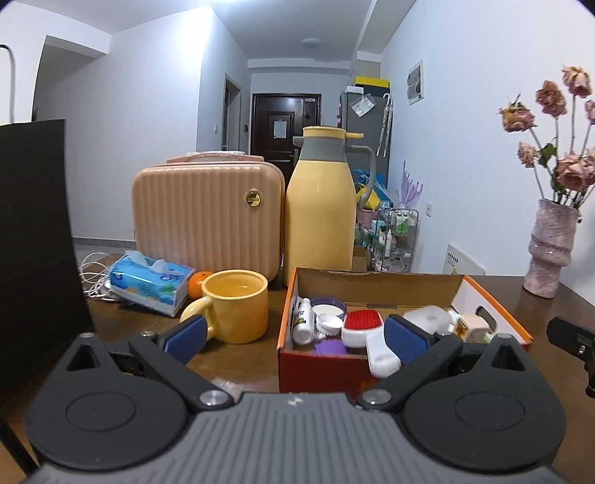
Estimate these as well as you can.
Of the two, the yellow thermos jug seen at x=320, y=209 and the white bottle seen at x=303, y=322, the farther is the yellow thermos jug.
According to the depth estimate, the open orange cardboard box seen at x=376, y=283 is 47 centimeters from the camera.
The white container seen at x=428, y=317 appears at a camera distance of 30 centimeters.
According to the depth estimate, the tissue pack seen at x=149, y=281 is 40 centimeters from the camera.
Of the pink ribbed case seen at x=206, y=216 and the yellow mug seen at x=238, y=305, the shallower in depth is the yellow mug.
